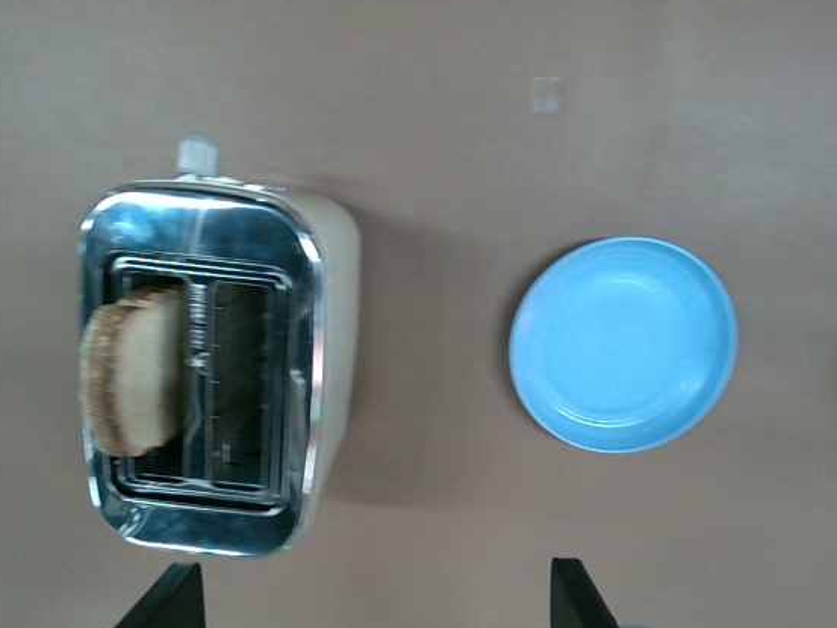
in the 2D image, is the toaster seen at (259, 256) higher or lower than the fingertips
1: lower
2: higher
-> 2
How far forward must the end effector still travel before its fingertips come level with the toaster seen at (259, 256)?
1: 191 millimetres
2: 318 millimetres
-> 1
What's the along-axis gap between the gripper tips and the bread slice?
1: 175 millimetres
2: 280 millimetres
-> 1
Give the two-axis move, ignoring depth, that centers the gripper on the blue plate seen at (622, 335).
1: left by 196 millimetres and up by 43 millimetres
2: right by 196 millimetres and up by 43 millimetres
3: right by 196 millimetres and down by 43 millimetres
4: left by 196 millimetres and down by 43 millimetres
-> 2
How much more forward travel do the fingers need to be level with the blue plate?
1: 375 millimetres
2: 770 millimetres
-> 1
